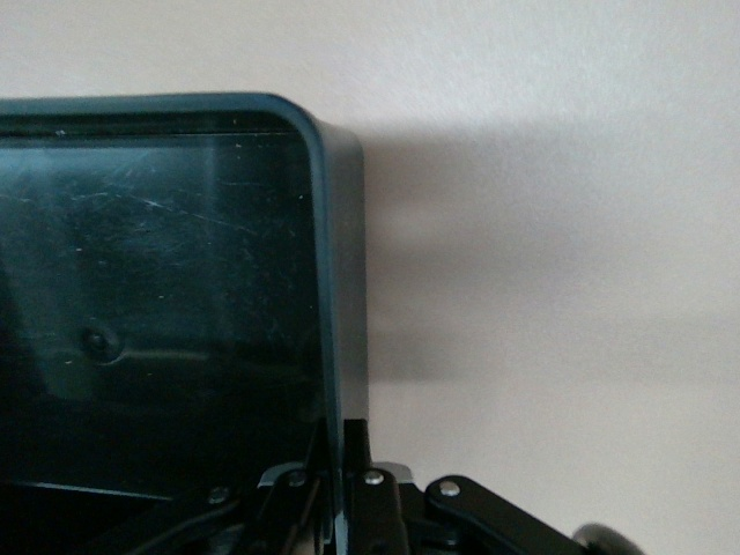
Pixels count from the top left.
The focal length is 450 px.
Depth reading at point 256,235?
20.1 cm
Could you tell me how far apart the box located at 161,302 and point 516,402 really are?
17.9 cm
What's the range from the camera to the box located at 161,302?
21.7 cm
